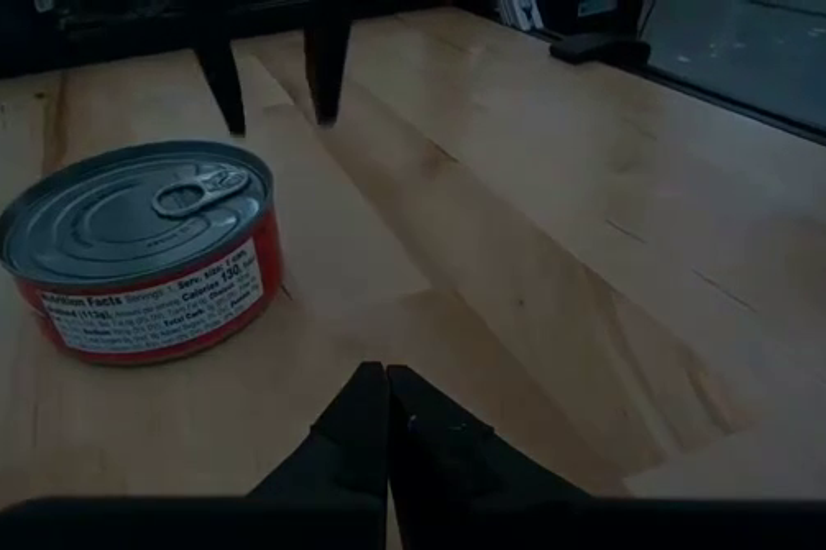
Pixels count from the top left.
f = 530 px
**Question:** Set the gripper width for the edge-standing tin at x=135, y=243: how wide is it, in inches? Just the number.
**Answer:** 2.9

